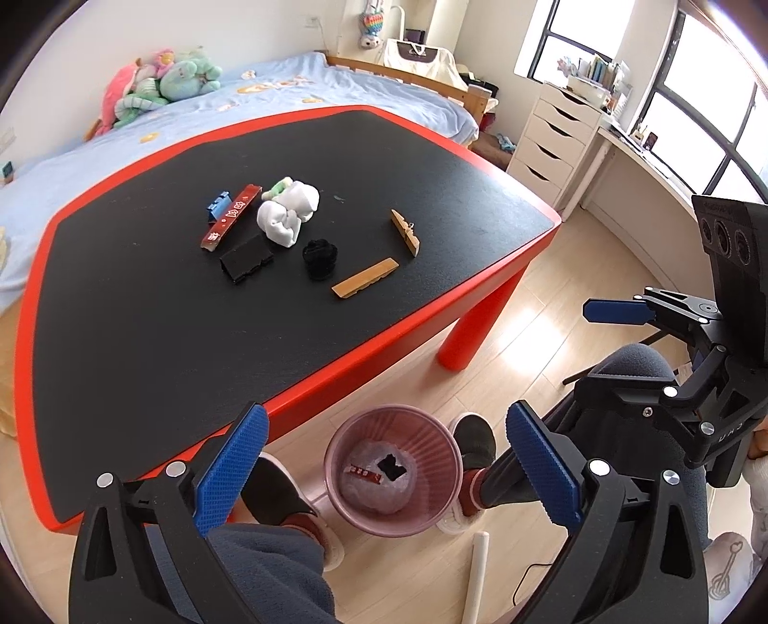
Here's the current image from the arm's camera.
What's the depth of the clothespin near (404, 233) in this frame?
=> 26.1 cm
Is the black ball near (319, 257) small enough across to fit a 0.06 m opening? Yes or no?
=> yes
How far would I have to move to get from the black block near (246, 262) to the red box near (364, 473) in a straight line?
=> 48.7 cm
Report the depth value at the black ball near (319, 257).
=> 22.0 cm
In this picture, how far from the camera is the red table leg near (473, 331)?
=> 61.2 cm
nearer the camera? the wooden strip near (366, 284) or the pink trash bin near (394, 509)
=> the wooden strip
